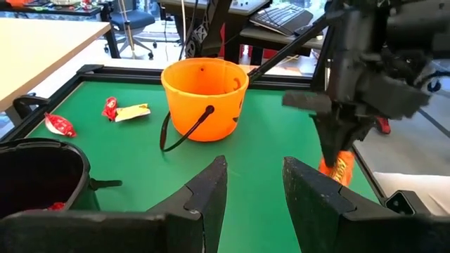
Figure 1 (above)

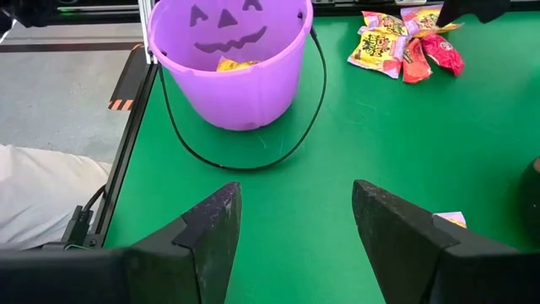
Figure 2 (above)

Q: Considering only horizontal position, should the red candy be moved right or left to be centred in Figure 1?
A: right
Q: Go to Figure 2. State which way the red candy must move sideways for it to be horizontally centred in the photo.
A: left
